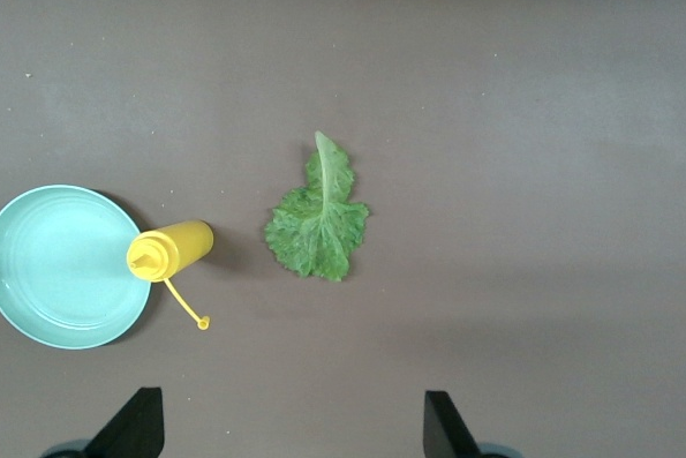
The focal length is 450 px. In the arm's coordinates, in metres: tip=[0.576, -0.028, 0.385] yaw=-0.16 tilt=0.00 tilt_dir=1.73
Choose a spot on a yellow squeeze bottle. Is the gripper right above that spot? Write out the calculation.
Yellow squeeze bottle: at (158, 253)
Spot straight below the gripper: (315, 253)
Offset right in the image ≈ -0.135 m
Offset up in the image ≈ 0.023 m
Image right, in the arm's axes = (cos(yaw), sin(yaw)) = (cos(-0.16), sin(-0.16)) = (0.987, -0.159)
Image up, in the arm's axes = (-sin(yaw), cos(yaw)) = (0.159, 0.987)
Move = offset right × image right + offset up × image up = -0.135 × (0.987, -0.159) + 0.023 × (0.159, 0.987) = (-0.130, 0.044) m
New position = tip + move = (0.576, -0.028) + (-0.130, 0.044) = (0.446, 0.016) m
Distance to move = √((-0.130)² + 0.044²) = 0.137 m
Lined up (within 0.02 m)? 0.137 ≥ 0.02, so no
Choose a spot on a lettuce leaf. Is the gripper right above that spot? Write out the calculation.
Lettuce leaf: at (315, 230)
Spot straight below the gripper: (315, 253)
Offset right in the image ≈ 0.000 m
Offset up in the image ≈ 0.028 m
Image right, in the arm's axes = (cos(yaw), sin(yaw)) = (cos(-0.16), sin(-0.16)) = (0.987, -0.159)
Image up, in the arm's axes = (-sin(yaw), cos(yaw)) = (0.159, 0.987)
Move = offset right × image right + offset up × image up = 0.000 × (0.987, -0.159) + 0.028 × (0.159, 0.987) = (0.004, 0.028) m
New position = tip + move = (0.576, -0.028) + (0.004, 0.028) = (0.580, 0.000) m
Distance to move = √(0.004² + 0.028²) = 0.028 m
Lined up (within 0.02 m)? 0.028 ≥ 0.02, so no
